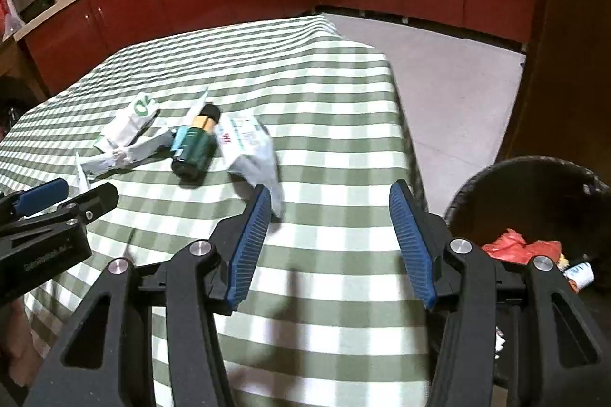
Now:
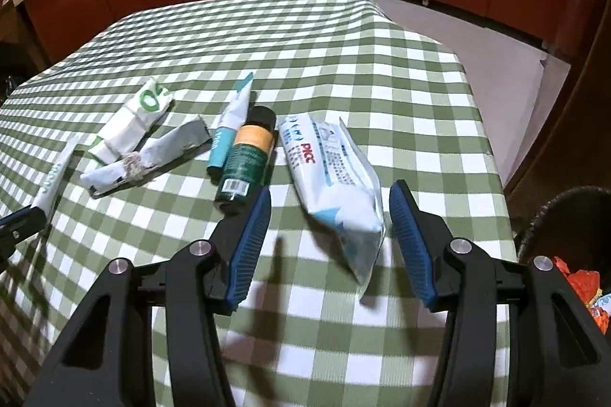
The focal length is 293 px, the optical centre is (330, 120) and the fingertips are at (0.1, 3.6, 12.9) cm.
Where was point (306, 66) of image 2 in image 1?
[259, 76]
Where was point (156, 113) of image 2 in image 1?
[146, 117]
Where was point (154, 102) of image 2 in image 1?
[144, 109]
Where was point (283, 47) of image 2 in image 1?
[245, 64]
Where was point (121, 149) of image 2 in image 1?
[117, 143]
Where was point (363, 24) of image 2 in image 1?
[309, 39]
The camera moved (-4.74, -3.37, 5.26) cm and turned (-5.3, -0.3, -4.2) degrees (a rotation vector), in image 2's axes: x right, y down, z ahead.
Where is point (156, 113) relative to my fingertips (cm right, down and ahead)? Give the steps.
Same point in image 1: (146, 117)
Lens distortion: large, but it mostly cancels out here
With the camera's turn undone = (146, 117) rotated by (5.3, 0.3, 4.2) degrees = (148, 76)
Parallax in y = 76 − 113 = -37 px
Pixels from centre = 76 − 120 = -44 px
Depth = (focal length × move down − pixels from centre × move ahead) / parallax = (293 × (-3.37) − (-44) × 5.26) / (-37) = (-987.41 − (-231.44)) / (-37) = -755.97 / (-37) = 20.4 cm
Right of the camera ≈ -13.9 cm
Down from the camera ≈ -0.5 cm
Offset = (right, down, depth) − fingertips = (-13.9, -0.5, 20.4) − (0.1, 3.6, 12.9) = (-14.0, -4.1, 7.5) cm
Between the fingers? no
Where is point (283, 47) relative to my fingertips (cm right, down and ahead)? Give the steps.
Same point in image 1: (245, 64)
Lens distortion: too large to triangulate
Depth ≈ 26.7 cm
Right of the camera ≈ -4.4 cm
Down from the camera ≈ -6.8 cm
Offset = (right, down, depth) − fingertips = (-4.4, -6.8, 26.7) − (0.1, 3.6, 12.9) = (-4.5, -10.4, 13.8) cm
Between the fingers? no
